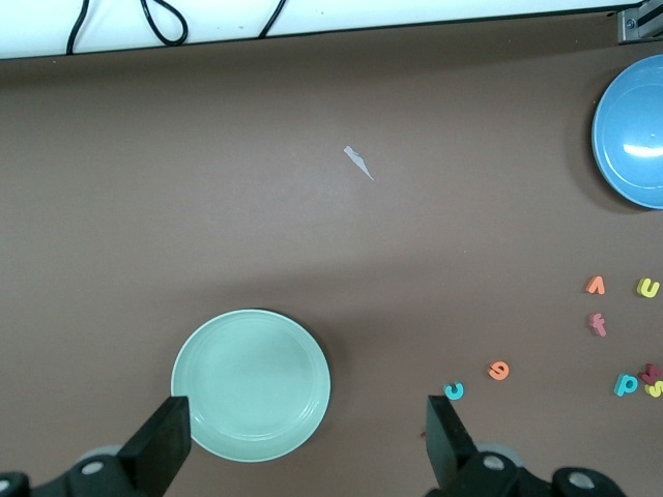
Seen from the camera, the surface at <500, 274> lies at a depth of 53.5 cm.
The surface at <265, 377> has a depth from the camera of 52.2 cm.
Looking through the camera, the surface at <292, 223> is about 51.5 cm away.
